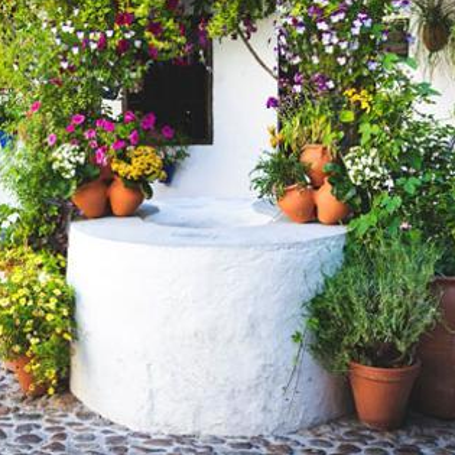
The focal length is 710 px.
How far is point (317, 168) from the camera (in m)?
4.027
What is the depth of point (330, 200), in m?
3.912
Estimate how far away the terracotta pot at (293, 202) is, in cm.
400.8
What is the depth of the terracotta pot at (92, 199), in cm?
432.8
